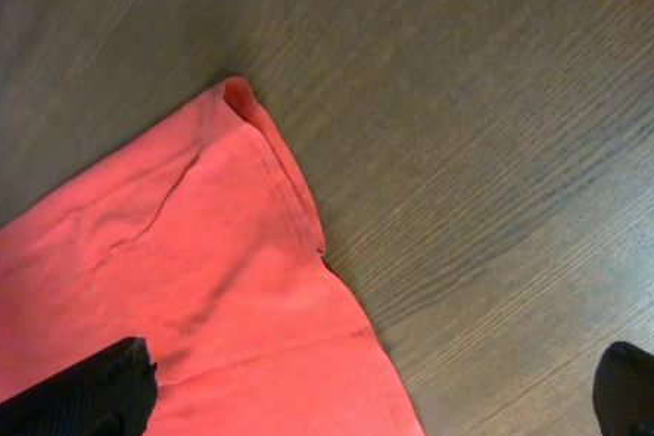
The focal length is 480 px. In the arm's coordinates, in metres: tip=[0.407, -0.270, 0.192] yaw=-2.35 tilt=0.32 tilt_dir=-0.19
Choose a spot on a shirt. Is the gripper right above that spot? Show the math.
Shirt: pixel (128, 293)
Where the gripper would land: (436, 196)
Error right in the image ≈ -0.215 m
Error up in the image ≈ -0.079 m
Image right, in the arm's axes = (cos(yaw), sin(yaw)) = (cos(-2.35), sin(-2.35)) = (-0.703, -0.711)
Image up, in the arm's axes = (-sin(yaw), cos(yaw)) = (0.711, -0.703)
Move = error right * image right + error up * image up = -0.215 * (-0.703, -0.711) + (-0.079) * (0.711, -0.703) = (0.095, 0.208) m
Target = tip + move = (0.407, -0.270) + (0.095, 0.208) = (0.502, -0.062) m
Length of the move = sqrt(0.095^2 + 0.208^2) = 0.229 m
Lined up (within 0.02 m)? 0.229 >= 0.02, so no
